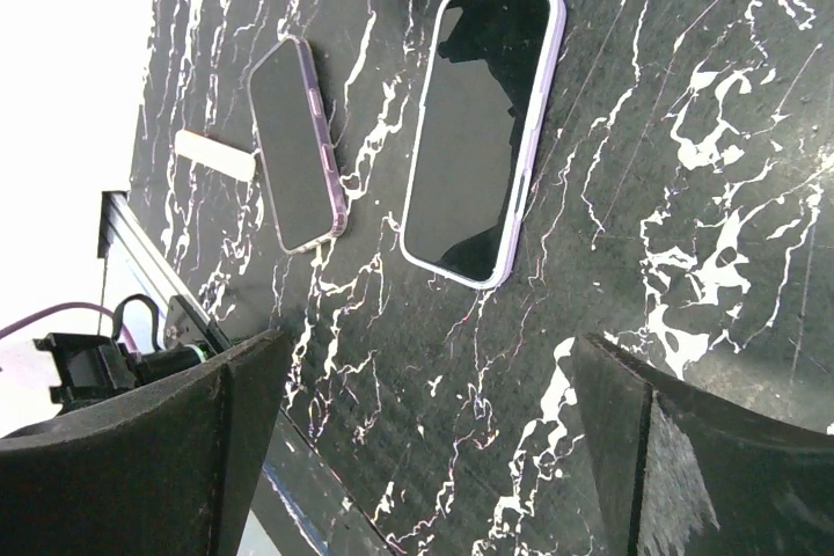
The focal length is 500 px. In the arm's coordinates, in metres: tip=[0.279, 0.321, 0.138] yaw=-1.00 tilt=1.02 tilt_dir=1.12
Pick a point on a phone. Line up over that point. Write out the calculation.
Phone: at (496, 35)
Going straight down, the gripper lands at: (599, 308)
Offset right in the image ≈ -0.049 m
Offset up in the image ≈ 0.137 m
Image right, in the arm's axes = (cos(yaw), sin(yaw)) = (cos(-1.00), sin(-1.00)) = (0.540, -0.841)
Image up, in the arm's axes = (-sin(yaw), cos(yaw)) = (0.841, 0.540)
Move = offset right × image right + offset up × image up = -0.049 × (0.540, -0.841) + 0.137 × (0.841, 0.540) = (0.089, 0.115) m
New position = tip + move = (0.279, 0.321) + (0.089, 0.115) = (0.368, 0.436) m
Length of the move = √(0.089² + 0.115²) = 0.145 m
Lined up to begin with (within 0.02 m)? 0.145 ≥ 0.02, so no
